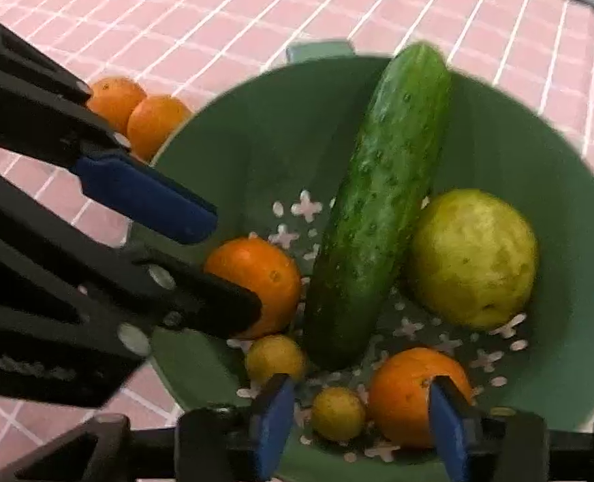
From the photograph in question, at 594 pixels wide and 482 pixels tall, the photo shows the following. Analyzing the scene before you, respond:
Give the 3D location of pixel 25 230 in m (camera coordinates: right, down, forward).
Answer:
(-0.054, -0.003, 0.092)

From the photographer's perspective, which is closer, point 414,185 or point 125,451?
point 125,451

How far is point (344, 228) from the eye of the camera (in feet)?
0.70

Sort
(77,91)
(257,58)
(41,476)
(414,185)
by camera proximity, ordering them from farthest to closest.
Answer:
(257,58), (414,185), (77,91), (41,476)

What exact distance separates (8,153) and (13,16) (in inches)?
8.11

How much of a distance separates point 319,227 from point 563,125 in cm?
19.5

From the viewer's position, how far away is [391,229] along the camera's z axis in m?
0.21

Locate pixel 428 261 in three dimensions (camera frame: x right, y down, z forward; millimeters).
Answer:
(55, 8, 210)

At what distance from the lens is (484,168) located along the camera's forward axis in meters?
0.24

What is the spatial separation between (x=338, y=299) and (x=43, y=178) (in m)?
0.21

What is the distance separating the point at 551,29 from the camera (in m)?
0.39

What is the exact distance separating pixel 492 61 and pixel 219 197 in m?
0.25

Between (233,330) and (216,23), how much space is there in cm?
31.0

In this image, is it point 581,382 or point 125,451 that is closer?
point 125,451

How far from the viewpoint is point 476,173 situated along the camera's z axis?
24.4 centimetres

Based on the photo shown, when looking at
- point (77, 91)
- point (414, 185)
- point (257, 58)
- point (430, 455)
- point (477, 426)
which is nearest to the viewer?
point (477, 426)

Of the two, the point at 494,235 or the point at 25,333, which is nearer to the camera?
the point at 25,333

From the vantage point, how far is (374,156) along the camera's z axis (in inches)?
8.25

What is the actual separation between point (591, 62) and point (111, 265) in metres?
0.42

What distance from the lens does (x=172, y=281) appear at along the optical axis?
0.12 m

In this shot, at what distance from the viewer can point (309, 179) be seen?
0.898 feet

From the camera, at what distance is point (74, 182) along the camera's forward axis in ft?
0.98

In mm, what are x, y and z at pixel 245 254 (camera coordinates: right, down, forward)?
(-22, 6, 217)
